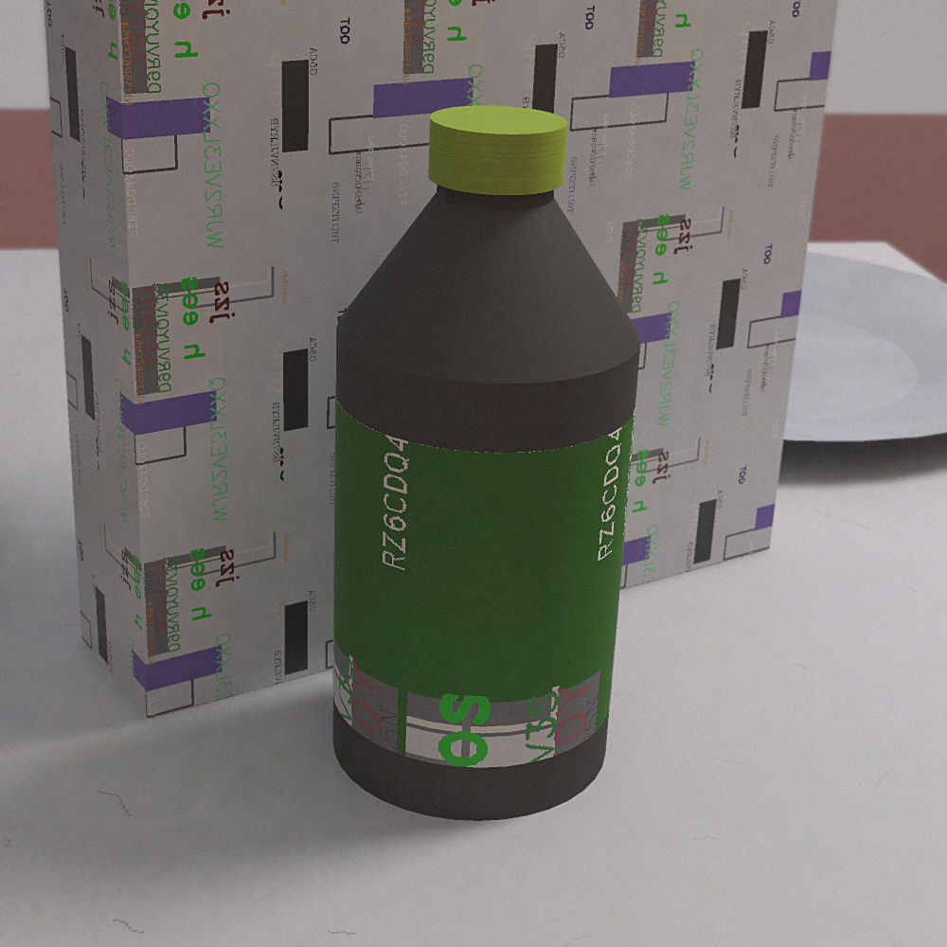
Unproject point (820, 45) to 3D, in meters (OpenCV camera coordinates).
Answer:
(0.098, -0.120, 0.469)

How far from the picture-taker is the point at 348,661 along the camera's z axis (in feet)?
1.300

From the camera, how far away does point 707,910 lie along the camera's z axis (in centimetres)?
36.7

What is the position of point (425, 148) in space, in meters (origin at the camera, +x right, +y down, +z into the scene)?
(-0.012, -0.080, 0.410)

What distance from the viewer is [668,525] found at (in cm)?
50.5

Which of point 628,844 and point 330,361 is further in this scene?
point 330,361

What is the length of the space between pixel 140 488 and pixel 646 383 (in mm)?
154

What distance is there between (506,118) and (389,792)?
0.160 m

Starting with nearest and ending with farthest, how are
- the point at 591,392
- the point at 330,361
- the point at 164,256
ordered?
the point at 591,392
the point at 164,256
the point at 330,361

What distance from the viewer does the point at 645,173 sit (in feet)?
1.480

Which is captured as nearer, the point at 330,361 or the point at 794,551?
the point at 330,361

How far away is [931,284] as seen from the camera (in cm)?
75.9

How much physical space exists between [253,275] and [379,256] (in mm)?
35

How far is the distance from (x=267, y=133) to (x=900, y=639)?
0.772 ft

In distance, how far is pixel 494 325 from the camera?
35.2 cm

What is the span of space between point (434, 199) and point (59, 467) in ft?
0.827

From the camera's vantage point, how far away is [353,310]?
37.4 cm

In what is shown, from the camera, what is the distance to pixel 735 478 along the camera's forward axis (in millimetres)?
514

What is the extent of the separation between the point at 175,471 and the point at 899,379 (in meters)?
0.369

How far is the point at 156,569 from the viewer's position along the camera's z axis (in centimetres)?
41.2

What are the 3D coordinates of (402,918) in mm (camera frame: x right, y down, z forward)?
(-15, 96, 360)

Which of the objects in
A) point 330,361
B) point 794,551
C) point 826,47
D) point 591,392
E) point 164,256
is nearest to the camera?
point 591,392
